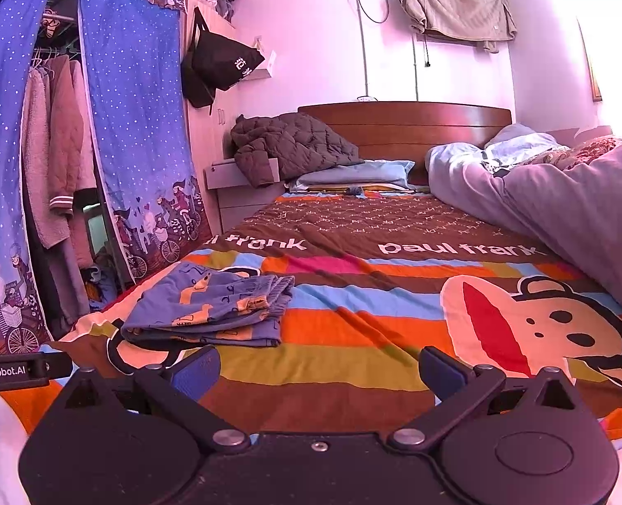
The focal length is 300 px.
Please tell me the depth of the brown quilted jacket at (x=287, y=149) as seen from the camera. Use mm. 1556
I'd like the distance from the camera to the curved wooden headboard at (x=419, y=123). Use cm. 180.1
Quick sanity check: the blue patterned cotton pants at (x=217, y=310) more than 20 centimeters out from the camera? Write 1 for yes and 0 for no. 1
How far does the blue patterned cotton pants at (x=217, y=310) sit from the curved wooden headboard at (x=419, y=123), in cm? 189.1
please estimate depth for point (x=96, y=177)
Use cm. 81.5
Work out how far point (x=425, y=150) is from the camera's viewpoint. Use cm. 180.9
